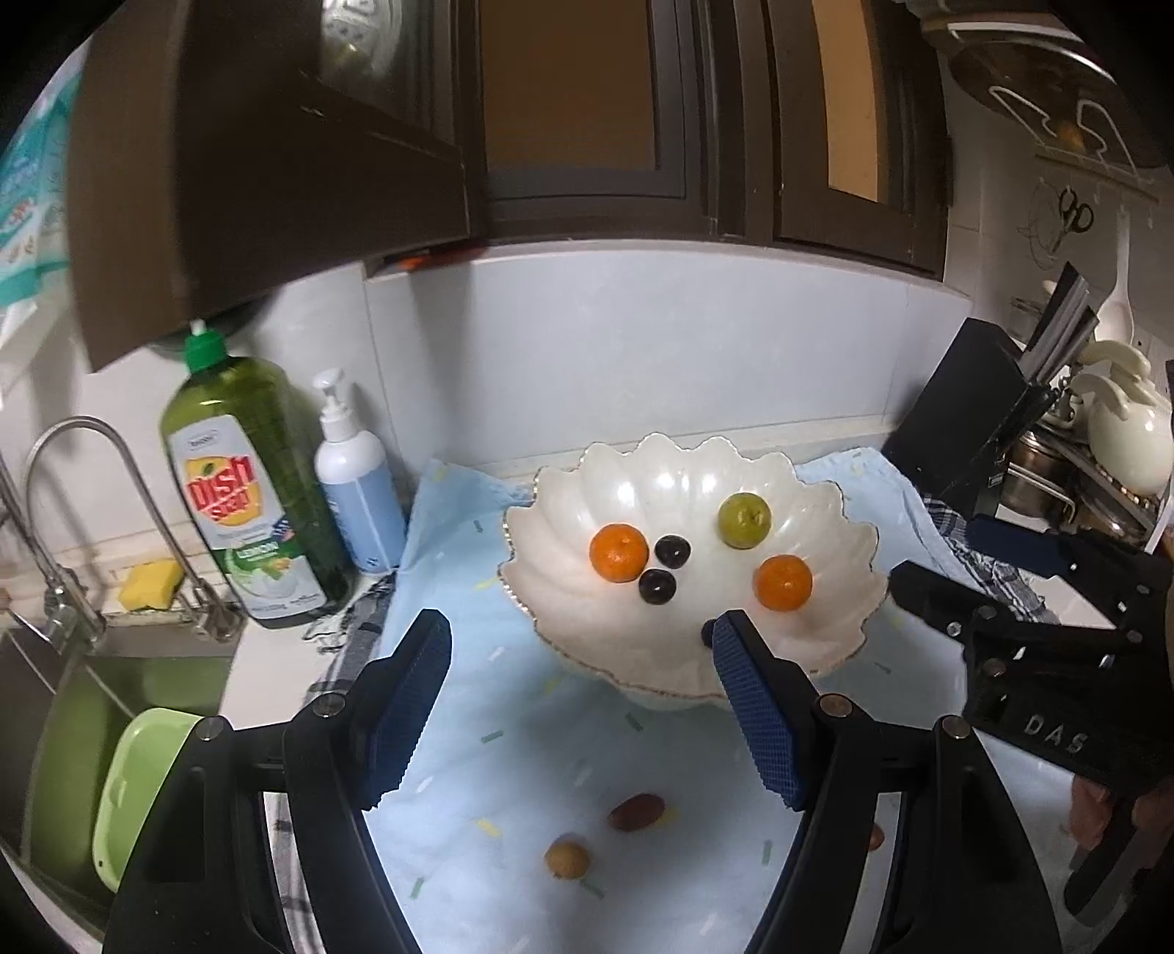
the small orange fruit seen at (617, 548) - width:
4.6 cm
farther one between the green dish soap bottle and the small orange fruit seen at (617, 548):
the small orange fruit
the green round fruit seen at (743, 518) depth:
35.8 cm
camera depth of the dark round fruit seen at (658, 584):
32.5 cm
